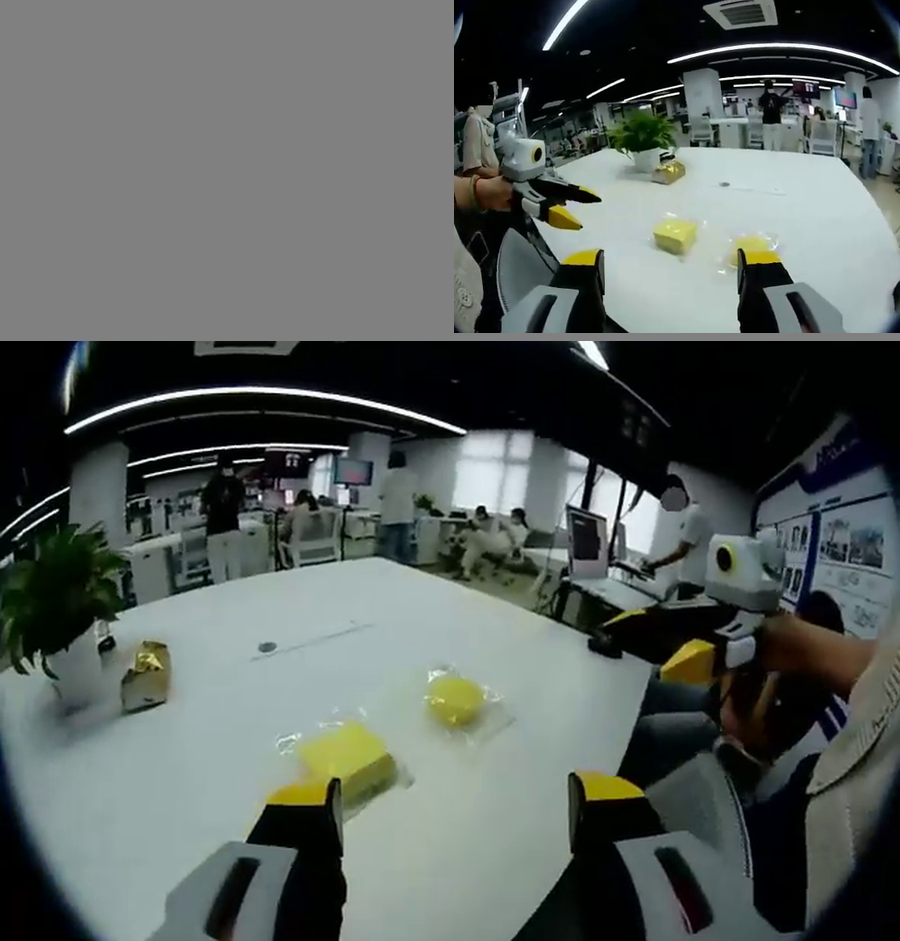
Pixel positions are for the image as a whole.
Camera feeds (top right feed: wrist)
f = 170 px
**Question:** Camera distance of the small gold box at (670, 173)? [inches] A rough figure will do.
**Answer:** About 29in.

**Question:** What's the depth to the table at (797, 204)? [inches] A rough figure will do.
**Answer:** About 17in.

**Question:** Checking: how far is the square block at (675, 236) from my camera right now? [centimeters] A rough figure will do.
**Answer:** About 38cm.

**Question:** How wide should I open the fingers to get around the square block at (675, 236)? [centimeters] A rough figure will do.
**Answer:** About 10cm.

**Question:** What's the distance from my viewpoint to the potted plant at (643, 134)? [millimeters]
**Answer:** About 829mm.

